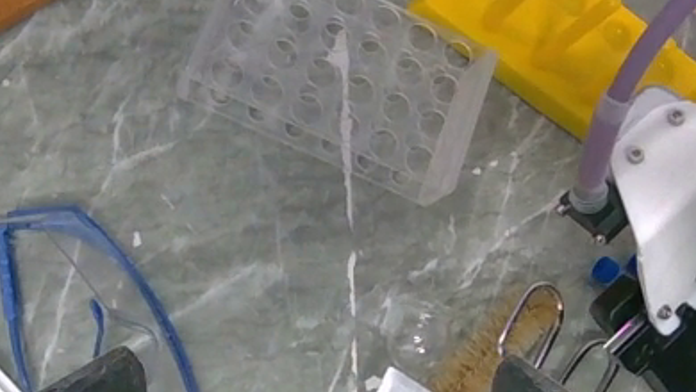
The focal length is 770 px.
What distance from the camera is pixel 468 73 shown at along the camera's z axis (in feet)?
1.262

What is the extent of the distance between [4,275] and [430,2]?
240 millimetres

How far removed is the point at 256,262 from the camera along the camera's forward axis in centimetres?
36.0

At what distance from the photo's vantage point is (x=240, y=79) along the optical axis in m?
0.374

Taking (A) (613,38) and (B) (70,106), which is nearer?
(B) (70,106)

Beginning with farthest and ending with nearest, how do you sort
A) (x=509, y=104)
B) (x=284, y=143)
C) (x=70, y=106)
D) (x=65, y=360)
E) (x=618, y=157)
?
(x=509, y=104) → (x=284, y=143) → (x=70, y=106) → (x=65, y=360) → (x=618, y=157)

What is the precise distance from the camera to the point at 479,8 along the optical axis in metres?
0.407

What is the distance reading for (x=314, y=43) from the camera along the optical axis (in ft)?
1.272

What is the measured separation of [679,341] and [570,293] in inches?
4.64

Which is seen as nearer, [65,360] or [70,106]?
[65,360]

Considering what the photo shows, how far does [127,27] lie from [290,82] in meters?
0.079

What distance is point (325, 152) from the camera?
38.0cm

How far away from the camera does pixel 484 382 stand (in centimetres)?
36.1

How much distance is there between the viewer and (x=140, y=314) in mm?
340

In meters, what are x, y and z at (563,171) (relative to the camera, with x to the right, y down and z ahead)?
(0.115, -0.012, 0.416)

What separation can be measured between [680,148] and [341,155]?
164 mm

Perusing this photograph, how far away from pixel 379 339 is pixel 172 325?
0.098 meters

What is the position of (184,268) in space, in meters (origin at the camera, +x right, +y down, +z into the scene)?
(-0.075, 0.033, 0.351)

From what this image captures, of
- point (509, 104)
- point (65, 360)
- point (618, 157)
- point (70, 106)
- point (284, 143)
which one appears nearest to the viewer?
point (618, 157)

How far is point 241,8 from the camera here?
38.2cm

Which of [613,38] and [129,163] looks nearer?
[129,163]

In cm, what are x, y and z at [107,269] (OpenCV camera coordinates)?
(-10.7, 3.3, 34.1)

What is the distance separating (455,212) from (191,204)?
132mm
